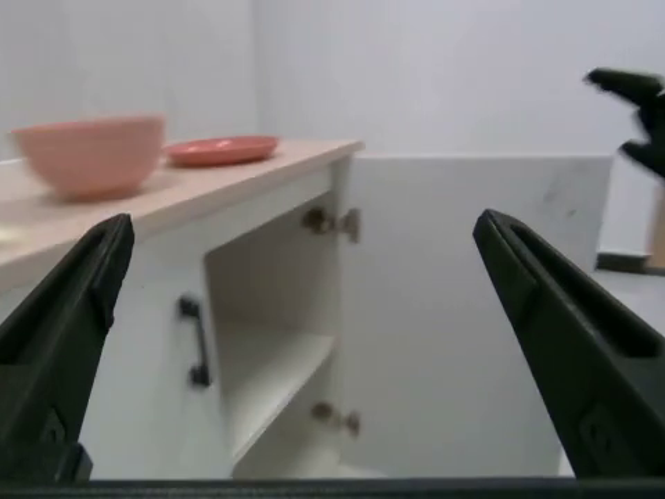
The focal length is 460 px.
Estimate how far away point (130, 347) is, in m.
0.430
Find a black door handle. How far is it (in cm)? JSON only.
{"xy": [189, 305], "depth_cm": 48.3}
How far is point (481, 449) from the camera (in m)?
0.836
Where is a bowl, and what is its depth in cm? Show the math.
Position in the image: (93, 157)
Edge pixels: (29, 166), (159, 153)
Size in pixels = √((159 − 29)² + (166 − 153)²) = 131 px
Actual size ≈ 12.4 cm
Distance from the camera = focal length × actual size / size in pixels = 460 × 12.4 / 131 = 43.5 cm
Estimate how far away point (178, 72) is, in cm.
130.3
